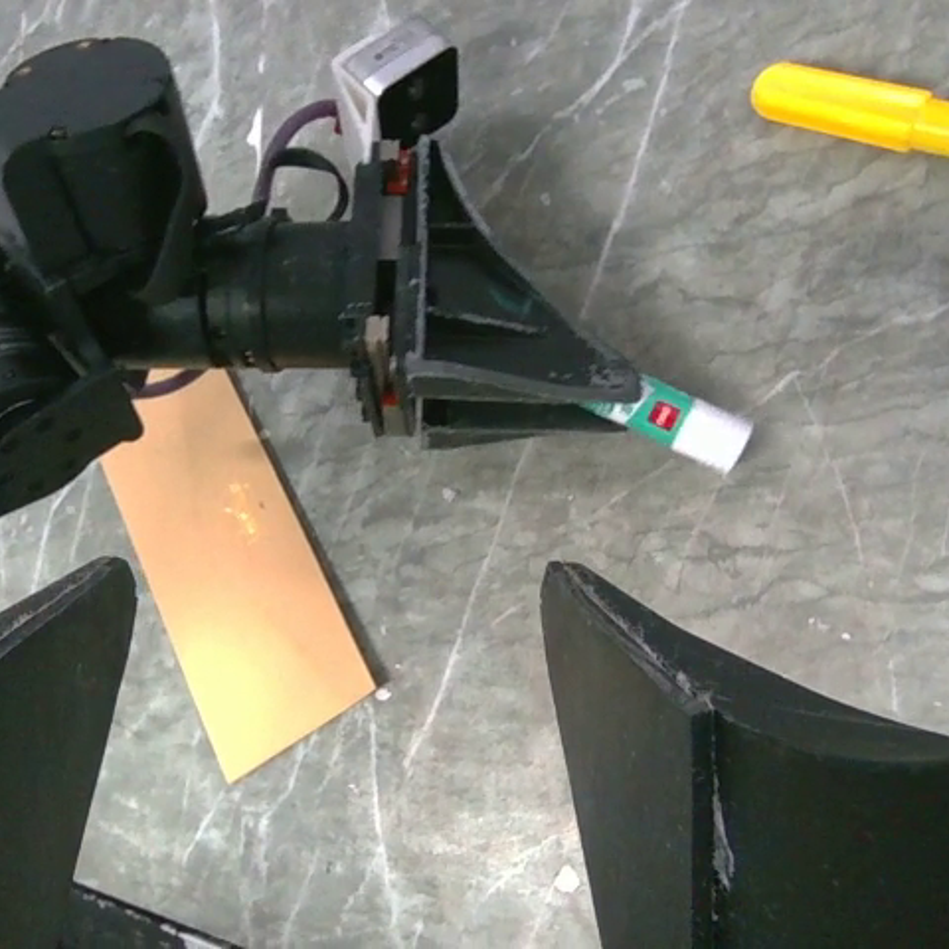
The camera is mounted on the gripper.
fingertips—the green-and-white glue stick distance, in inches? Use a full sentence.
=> The Euclidean distance from the gripper fingertips to the green-and-white glue stick is 7.6 inches.
